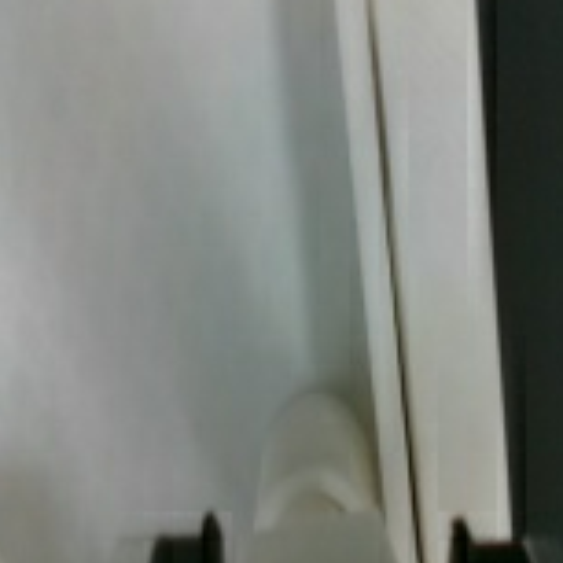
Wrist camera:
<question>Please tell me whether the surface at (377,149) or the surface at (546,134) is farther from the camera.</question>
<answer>surface at (546,134)</answer>
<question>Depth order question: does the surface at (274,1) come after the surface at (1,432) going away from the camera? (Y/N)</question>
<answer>N.</answer>
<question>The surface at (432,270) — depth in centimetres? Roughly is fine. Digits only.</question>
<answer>13</answer>
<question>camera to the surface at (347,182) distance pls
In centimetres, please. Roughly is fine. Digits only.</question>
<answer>15</answer>
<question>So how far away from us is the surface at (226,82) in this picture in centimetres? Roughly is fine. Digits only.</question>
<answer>15</answer>
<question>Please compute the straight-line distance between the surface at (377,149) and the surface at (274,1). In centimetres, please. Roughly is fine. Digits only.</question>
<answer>4</answer>
